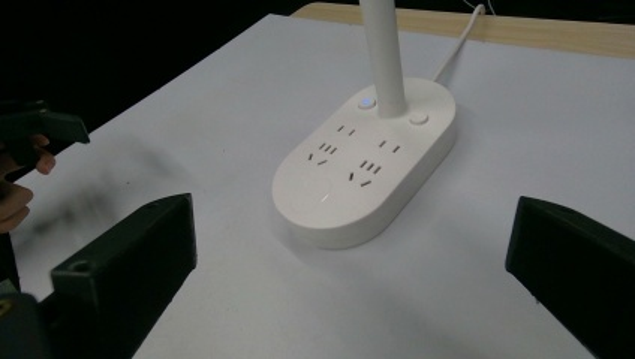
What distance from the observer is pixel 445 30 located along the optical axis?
407 millimetres

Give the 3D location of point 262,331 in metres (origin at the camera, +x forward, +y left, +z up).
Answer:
(0.216, 0.036, -0.101)

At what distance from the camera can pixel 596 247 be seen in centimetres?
6.6

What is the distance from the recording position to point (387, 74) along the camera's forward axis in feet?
0.789

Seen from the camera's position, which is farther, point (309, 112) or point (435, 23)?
point (435, 23)

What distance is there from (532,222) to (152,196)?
35.2 cm

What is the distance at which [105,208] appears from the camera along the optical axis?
1.170ft

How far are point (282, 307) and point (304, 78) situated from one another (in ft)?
0.946

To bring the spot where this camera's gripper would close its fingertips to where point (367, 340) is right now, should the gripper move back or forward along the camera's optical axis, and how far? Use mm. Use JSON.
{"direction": "forward", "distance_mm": 81}

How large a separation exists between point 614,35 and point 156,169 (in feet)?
1.625

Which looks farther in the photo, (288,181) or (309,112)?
(309,112)

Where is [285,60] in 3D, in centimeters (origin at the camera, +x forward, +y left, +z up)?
(46.3, 4.5, 16.9)

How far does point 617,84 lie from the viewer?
261 millimetres

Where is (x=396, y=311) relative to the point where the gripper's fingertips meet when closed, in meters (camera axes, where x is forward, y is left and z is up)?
(0.087, -0.040, -0.075)

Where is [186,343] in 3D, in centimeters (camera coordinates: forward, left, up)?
(22.6, 9.1, -11.5)

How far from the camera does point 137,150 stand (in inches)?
16.52

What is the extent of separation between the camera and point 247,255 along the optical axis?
0.260 metres

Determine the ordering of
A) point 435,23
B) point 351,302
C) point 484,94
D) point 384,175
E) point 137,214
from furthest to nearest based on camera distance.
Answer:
point 435,23, point 484,94, point 384,175, point 351,302, point 137,214

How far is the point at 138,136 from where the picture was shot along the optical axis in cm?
44.2

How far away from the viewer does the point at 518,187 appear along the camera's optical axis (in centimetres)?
22.9

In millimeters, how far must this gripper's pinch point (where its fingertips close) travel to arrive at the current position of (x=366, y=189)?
120

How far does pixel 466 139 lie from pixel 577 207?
92 mm

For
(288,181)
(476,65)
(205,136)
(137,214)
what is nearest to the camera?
(137,214)

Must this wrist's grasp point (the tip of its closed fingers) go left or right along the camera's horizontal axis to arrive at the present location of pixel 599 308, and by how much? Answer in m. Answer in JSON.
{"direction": "right", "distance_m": 0.049}

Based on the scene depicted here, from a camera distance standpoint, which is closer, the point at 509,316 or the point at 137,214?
the point at 137,214

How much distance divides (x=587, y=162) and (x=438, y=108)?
0.355 ft

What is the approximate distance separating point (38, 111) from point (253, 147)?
20.1cm
